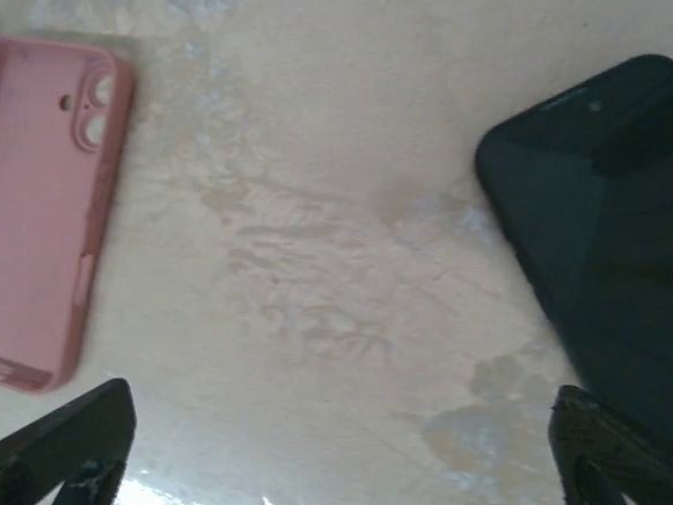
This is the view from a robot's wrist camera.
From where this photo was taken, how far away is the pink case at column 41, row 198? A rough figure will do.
Around 206 millimetres.

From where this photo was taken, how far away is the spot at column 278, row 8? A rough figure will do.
Around 190 millimetres.

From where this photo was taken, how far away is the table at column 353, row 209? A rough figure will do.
Around 180 millimetres.

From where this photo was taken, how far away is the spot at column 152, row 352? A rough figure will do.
Around 193 millimetres.

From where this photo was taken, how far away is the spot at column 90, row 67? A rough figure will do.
Around 205 millimetres.

